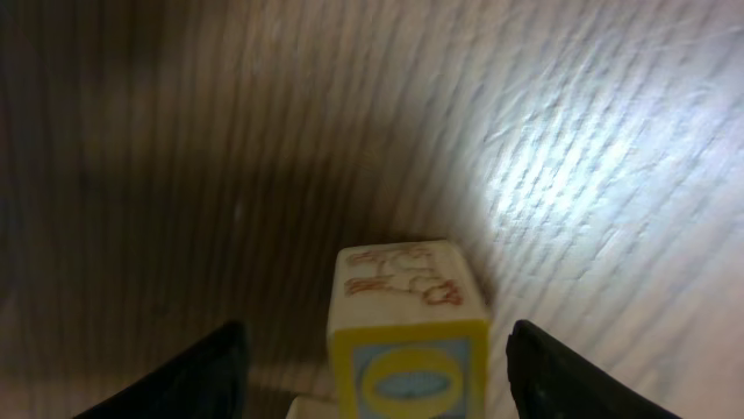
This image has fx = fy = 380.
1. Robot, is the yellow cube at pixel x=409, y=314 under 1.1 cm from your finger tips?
no
